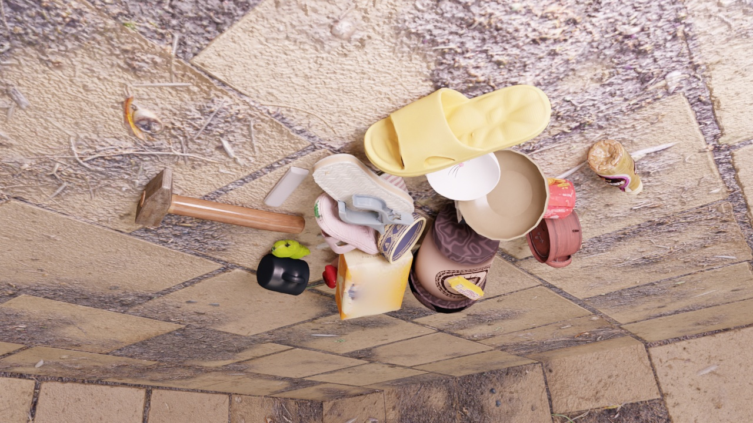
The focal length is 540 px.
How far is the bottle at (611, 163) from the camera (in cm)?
93.4
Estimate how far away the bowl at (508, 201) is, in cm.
90.4
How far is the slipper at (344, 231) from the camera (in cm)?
102.5
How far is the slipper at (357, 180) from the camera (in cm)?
92.5
